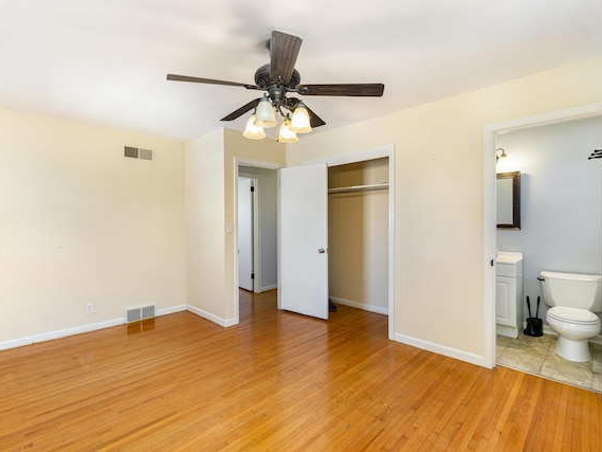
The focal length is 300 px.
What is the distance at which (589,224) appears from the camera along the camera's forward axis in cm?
317

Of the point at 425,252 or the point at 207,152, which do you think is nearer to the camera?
the point at 425,252

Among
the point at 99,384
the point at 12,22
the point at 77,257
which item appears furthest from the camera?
the point at 77,257

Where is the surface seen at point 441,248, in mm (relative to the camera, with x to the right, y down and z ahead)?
(1374, 217, 2935)

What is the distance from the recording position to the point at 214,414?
2.04m

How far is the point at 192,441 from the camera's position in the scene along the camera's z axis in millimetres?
1784

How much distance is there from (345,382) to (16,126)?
412 cm

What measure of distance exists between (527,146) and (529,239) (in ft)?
3.55

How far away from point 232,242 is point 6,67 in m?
2.47

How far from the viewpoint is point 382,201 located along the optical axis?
13.8ft

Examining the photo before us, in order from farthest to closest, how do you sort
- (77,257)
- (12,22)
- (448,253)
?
(77,257)
(448,253)
(12,22)

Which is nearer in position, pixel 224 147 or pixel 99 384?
pixel 99 384

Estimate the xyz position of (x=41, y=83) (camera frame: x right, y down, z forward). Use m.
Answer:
(-2.14, -1.18, 2.47)

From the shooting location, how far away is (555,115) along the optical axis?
2323 millimetres

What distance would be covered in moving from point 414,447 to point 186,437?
4.44ft

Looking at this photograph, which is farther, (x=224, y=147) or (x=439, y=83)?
(x=224, y=147)

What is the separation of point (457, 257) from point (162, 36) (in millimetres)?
2933

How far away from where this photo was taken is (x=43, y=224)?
10.8 ft

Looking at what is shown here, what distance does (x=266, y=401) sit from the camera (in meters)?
2.17

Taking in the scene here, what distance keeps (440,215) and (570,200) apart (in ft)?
5.23

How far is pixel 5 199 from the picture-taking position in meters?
3.08

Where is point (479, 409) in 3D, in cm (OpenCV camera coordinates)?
(124, 127, 209)

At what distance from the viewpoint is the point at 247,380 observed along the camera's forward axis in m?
2.46
